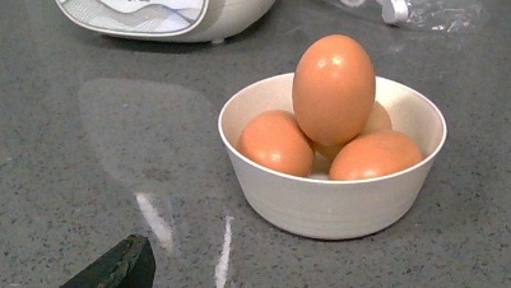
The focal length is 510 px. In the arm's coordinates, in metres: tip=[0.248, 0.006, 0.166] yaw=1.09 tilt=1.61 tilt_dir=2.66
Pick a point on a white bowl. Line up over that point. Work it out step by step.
White bowl: at (334, 205)
Where the gripper would land: below the image
Error right in the image ~ 0.002 m
Error up in the image ~ 0.109 m
Image right, in the arm's axes = (cos(yaw), sin(yaw)) = (cos(1.09), sin(1.09)) = (0.462, 0.887)
Image up, in the arm's axes = (-sin(yaw), cos(yaw)) = (-0.887, 0.462)
Move = error right * image right + error up * image up = 0.002 * (0.462, 0.887) + 0.109 * (-0.887, 0.462) = (-0.096, 0.052) m
Target = tip + move = (0.248, 0.006) + (-0.096, 0.052) = (0.152, 0.058) m
Distance to move = sqrt((-0.096)**2 + 0.052**2) = 0.109 m
Lined up before the move (within 0.02 m)? 0.109 >= 0.02, so no
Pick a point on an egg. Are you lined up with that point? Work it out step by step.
Egg: at (334, 89)
Where the gripper would land: below the image
Error right in the image ~ 0.003 m
Error up in the image ~ 0.148 m
Image right, in the arm's axes = (cos(yaw), sin(yaw)) = (cos(1.09), sin(1.09)) = (0.462, 0.887)
Image up, in the arm's axes = (-sin(yaw), cos(yaw)) = (-0.887, 0.462)
Move = error right * image right + error up * image up = 0.003 * (0.462, 0.887) + 0.148 * (-0.887, 0.462) = (-0.130, 0.071) m
Target = tip + move = (0.248, 0.006) + (-0.130, 0.071) = (0.118, 0.077) m
Distance to move = sqrt((-0.130)**2 + 0.071**2) = 0.148 m
Lined up (within 0.02 m)? 0.148 >= 0.02, so no
